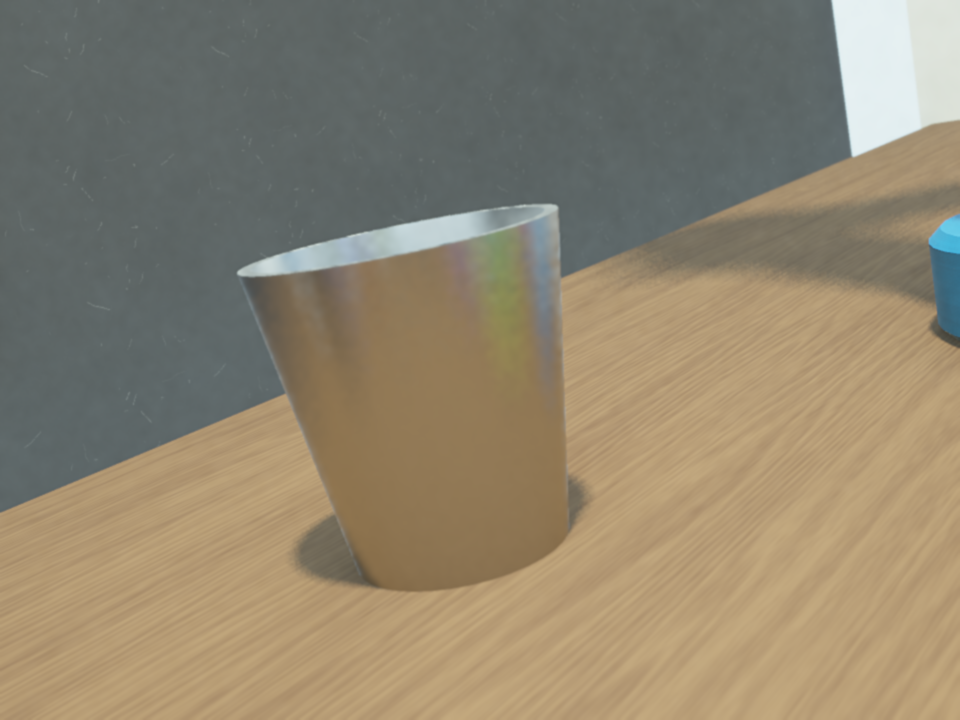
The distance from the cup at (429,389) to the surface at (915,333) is 219 mm.
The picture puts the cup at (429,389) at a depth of 240 mm.
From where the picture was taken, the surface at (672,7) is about 974 mm away.
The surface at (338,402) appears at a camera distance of 245 mm.
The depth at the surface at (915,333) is 392 mm.
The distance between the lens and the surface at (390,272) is 231 mm.
